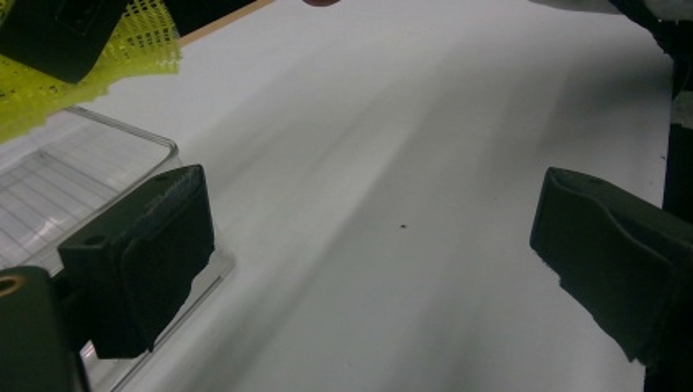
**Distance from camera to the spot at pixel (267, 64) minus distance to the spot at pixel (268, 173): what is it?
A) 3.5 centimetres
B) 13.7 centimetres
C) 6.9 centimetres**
B

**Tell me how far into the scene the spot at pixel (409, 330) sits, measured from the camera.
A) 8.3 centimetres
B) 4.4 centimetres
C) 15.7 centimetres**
C

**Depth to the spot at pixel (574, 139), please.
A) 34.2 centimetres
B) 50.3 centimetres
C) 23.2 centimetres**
C

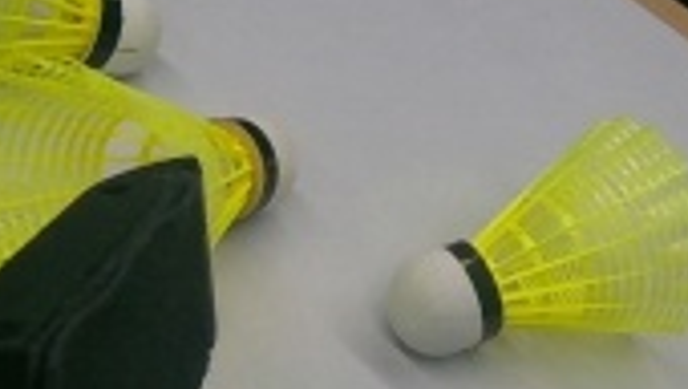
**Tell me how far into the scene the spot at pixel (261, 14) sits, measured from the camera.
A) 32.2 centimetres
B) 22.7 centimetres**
A

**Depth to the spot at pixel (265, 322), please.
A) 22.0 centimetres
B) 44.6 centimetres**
A

